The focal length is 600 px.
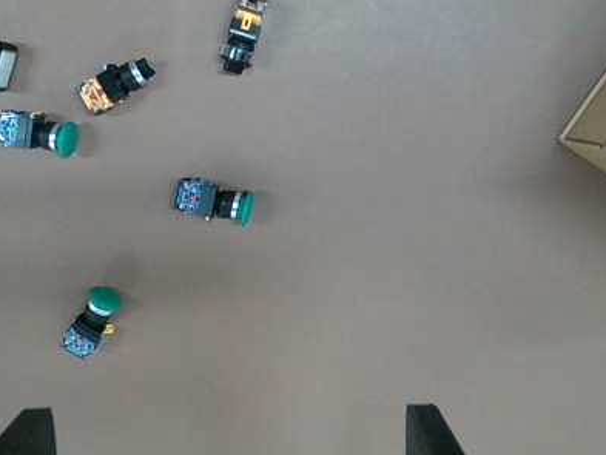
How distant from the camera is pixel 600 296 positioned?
2.243 ft

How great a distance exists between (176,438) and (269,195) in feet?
1.036

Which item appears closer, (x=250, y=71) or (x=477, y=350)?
(x=250, y=71)

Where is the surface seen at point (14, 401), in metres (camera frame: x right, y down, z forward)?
(-0.342, 0.207, 0.696)

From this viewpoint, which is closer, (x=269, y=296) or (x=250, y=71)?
(x=250, y=71)

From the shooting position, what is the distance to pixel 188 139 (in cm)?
62.7

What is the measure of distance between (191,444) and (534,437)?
1.324ft

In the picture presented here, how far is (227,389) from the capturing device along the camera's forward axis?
699mm

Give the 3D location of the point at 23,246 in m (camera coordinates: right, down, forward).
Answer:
(-0.312, 0.021, 0.650)

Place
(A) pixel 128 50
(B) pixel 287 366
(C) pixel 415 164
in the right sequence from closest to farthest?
(A) pixel 128 50, (C) pixel 415 164, (B) pixel 287 366

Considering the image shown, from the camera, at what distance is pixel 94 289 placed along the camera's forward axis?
0.649m

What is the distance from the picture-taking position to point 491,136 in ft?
2.086

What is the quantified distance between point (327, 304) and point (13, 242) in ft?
1.176

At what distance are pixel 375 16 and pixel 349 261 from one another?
10.28 inches

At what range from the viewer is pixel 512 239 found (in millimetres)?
665

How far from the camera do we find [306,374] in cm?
69.7

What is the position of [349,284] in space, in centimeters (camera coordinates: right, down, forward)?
(5.0, 6.3, 67.2)

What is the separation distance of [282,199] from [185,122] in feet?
0.434

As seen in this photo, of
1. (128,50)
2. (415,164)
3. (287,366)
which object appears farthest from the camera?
(287,366)

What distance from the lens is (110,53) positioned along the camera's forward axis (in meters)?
0.602

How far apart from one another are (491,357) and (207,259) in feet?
1.118

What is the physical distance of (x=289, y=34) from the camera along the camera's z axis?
1.980 feet
